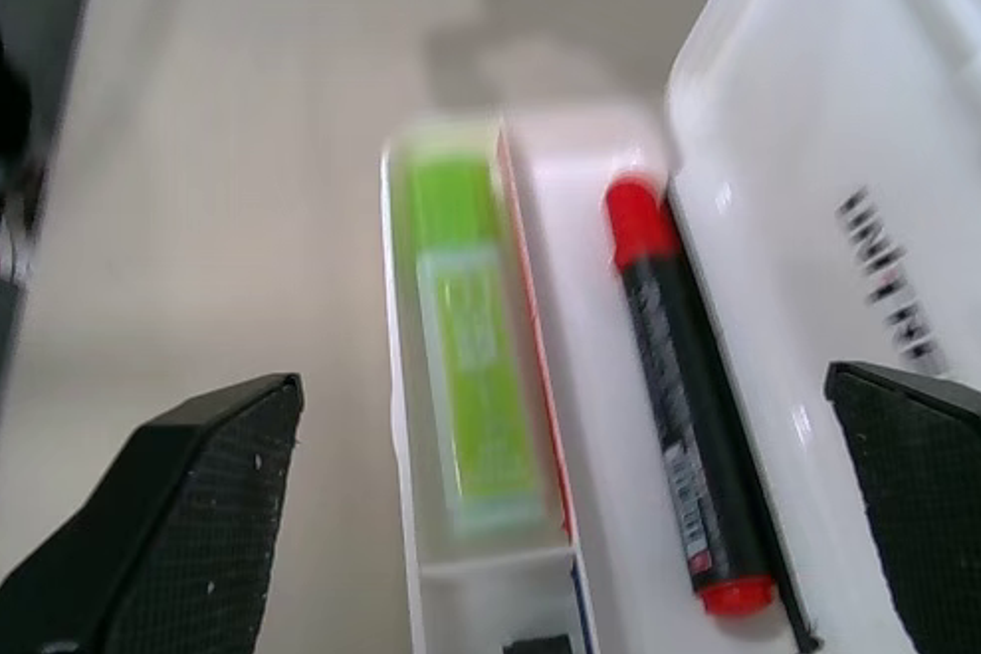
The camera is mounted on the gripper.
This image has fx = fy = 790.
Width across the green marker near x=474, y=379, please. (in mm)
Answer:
About 21 millimetres.
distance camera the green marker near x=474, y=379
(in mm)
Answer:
About 197 millimetres.
